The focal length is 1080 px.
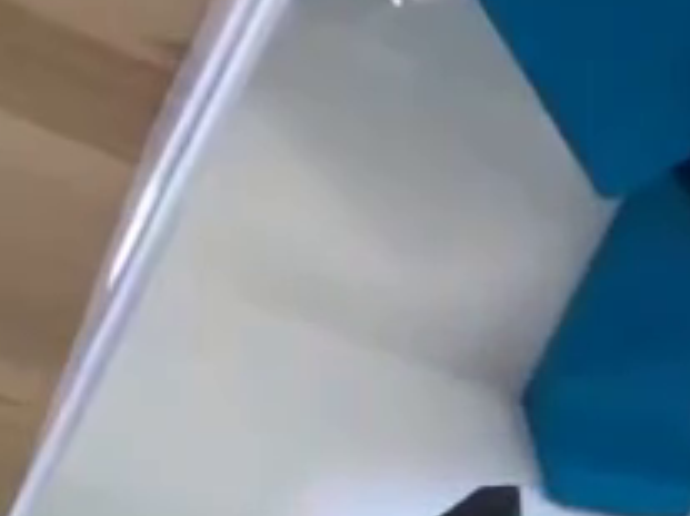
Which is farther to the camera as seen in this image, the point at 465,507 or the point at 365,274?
the point at 365,274

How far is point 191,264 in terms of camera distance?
0.631ft

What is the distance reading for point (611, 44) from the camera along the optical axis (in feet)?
0.463

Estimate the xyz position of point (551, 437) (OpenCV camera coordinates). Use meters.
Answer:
(0.036, 0.032, 0.190)

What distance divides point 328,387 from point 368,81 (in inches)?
2.13

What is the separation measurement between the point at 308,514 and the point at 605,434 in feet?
0.183

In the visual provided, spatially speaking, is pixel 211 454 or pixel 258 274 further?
pixel 258 274

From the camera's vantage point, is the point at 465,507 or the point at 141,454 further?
the point at 141,454

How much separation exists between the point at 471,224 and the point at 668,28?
0.199ft

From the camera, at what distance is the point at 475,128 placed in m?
0.183

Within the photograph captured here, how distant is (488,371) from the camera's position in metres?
0.208

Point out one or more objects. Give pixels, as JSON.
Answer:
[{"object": "white bin", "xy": [218, 141]}]

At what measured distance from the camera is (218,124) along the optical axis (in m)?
0.094

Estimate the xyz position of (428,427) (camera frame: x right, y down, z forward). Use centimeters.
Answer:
(1.5, 3.1, 19.7)

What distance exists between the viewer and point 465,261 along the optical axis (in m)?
0.196

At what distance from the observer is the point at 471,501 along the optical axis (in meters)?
0.102

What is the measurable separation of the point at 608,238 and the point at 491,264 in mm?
22

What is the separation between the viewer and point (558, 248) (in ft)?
0.641
